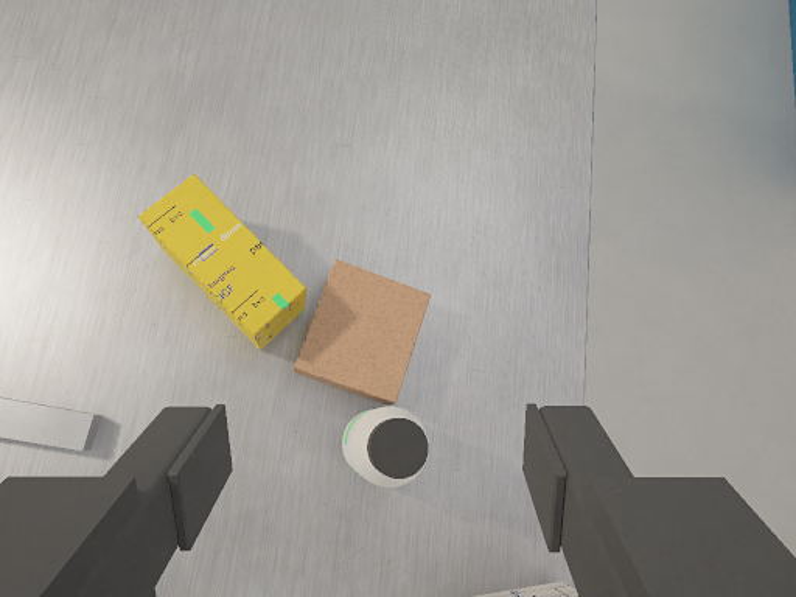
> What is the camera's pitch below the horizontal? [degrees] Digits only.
74
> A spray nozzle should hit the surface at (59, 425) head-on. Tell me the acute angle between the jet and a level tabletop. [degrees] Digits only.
90
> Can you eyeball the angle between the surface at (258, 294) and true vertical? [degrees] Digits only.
90
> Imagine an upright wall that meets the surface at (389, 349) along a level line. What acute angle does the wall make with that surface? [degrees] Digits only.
90
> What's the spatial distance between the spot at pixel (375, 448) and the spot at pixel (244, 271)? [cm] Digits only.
12
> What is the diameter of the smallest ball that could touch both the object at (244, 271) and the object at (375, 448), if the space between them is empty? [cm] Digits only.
7
